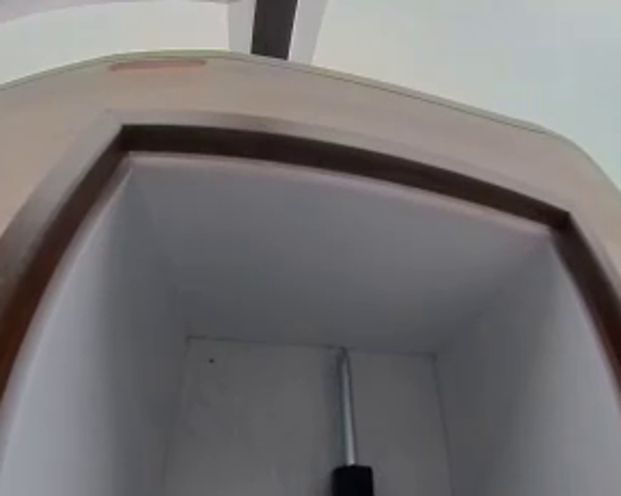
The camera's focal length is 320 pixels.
### Which one is closer to the lens, the spot at pixel <477, 145> or the spot at pixel <197, 326>, in this image?
a: the spot at pixel <477, 145>
b: the spot at pixel <197, 326>
b

### Which one is closer to the lens, the spot at pixel <544, 339> or the spot at pixel <561, 154>, in this image?
a: the spot at pixel <544, 339>
b: the spot at pixel <561, 154>
a

### Which one is closer to the lens, the spot at pixel <507, 348> or the spot at pixel <266, 87>, in this image?
a: the spot at pixel <507, 348>
b: the spot at pixel <266, 87>
a

